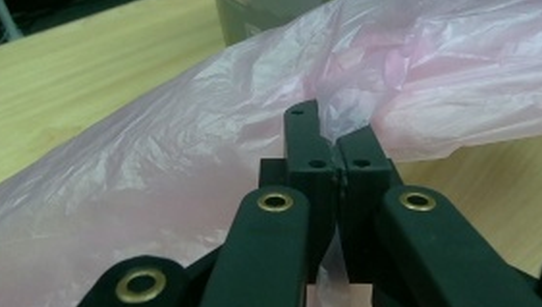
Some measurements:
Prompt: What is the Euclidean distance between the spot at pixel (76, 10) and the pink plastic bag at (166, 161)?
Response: 83.2 inches

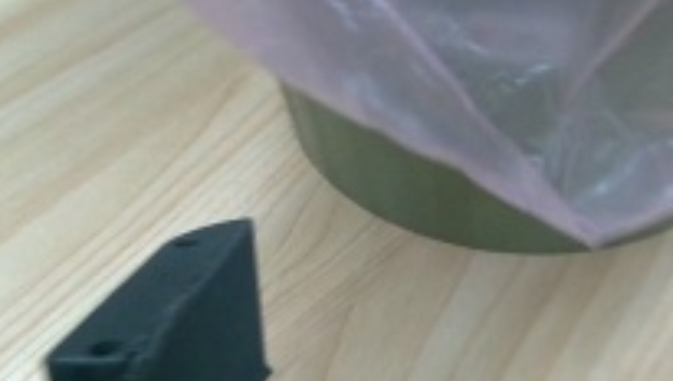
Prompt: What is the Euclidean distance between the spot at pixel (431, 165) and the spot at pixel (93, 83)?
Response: 5.7 inches

